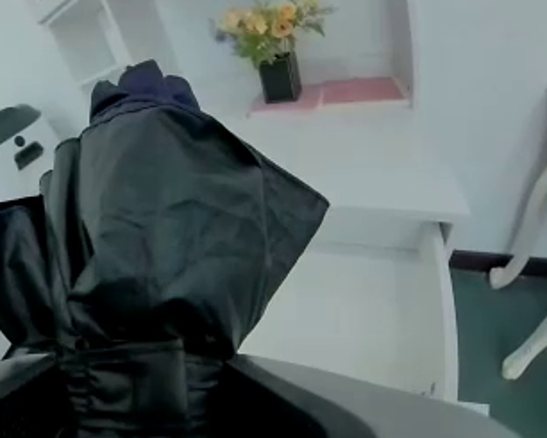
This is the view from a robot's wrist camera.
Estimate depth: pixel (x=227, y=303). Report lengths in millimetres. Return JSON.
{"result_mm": 94}
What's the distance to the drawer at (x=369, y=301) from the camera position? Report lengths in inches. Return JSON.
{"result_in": 17.5}
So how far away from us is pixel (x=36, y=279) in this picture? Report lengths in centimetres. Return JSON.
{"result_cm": 7.6}
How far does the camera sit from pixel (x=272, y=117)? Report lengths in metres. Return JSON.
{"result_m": 0.724}
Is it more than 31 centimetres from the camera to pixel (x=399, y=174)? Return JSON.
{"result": true}
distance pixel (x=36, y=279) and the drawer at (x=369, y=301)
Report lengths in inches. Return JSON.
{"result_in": 17.8}
